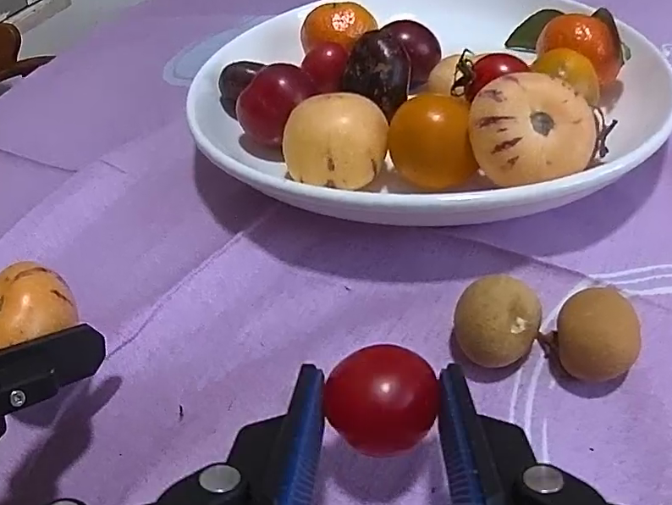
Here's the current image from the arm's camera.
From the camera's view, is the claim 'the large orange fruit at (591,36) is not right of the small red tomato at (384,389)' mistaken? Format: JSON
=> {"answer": "yes"}
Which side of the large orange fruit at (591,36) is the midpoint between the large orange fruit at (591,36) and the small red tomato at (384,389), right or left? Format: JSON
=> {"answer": "left"}
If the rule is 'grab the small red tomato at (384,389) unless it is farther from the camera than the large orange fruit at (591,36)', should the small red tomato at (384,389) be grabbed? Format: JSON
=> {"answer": "yes"}
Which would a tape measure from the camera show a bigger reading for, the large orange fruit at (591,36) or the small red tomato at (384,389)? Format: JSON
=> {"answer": "the large orange fruit"}
